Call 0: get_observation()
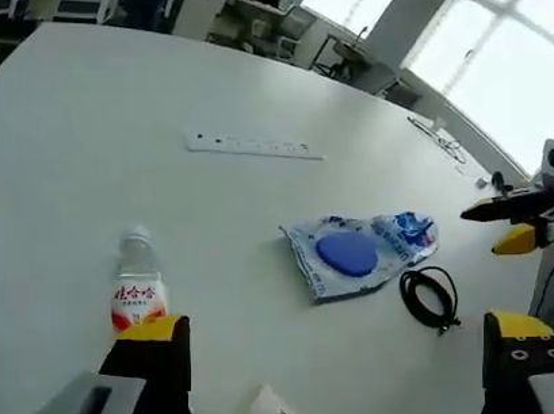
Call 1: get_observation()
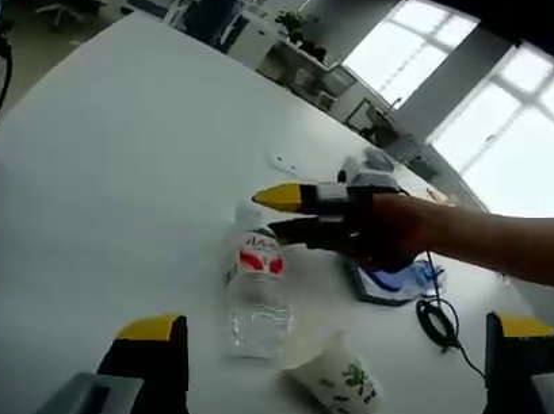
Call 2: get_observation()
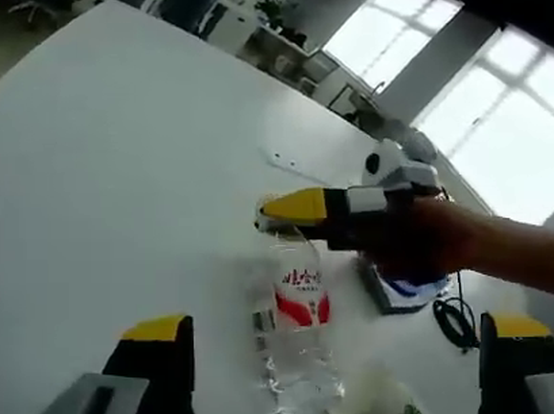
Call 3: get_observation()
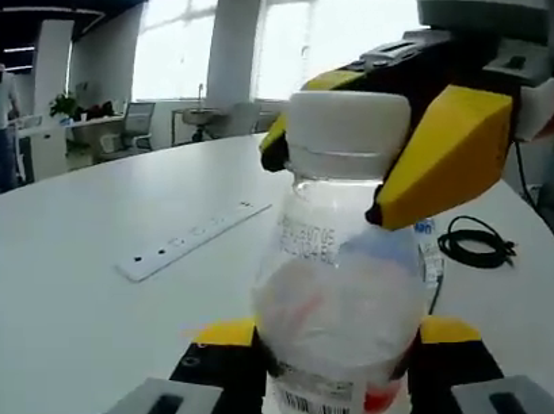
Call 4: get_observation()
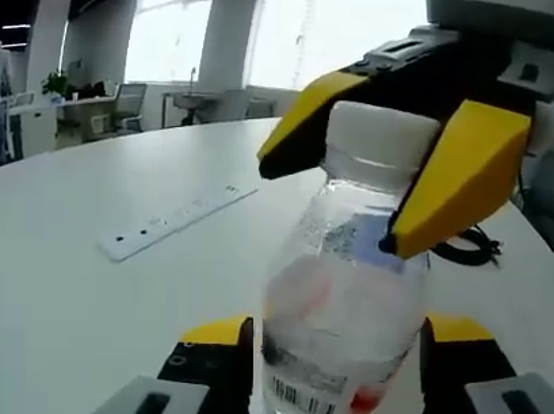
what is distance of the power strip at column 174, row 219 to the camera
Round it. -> 37 cm
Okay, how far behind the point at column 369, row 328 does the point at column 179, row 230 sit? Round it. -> 28 cm
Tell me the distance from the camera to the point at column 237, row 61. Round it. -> 274 cm
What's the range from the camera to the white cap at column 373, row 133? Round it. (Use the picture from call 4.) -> 6 cm
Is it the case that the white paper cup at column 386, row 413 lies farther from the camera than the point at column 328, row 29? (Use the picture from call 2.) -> no
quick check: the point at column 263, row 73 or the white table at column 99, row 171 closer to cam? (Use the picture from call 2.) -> the white table at column 99, row 171
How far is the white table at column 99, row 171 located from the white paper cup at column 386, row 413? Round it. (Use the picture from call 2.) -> 33 cm
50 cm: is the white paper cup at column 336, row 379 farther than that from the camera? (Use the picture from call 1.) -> no
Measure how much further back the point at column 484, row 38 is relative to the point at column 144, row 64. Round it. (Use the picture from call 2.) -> 167 cm
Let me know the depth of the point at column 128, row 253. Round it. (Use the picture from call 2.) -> 21 cm
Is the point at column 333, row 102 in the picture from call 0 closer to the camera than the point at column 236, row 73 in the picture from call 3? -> yes
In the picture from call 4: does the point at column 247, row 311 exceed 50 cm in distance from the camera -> no
